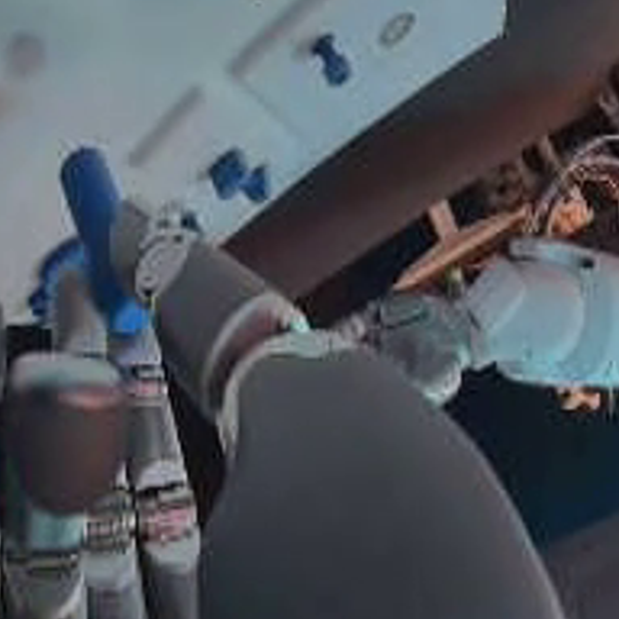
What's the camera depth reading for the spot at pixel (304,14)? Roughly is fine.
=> ~19 cm
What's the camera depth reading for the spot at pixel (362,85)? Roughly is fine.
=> ~27 cm
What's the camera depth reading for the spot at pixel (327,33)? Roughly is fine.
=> ~21 cm
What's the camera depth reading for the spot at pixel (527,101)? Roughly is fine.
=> ~47 cm
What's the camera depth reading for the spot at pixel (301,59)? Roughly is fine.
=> ~22 cm
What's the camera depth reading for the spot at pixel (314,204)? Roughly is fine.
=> ~44 cm
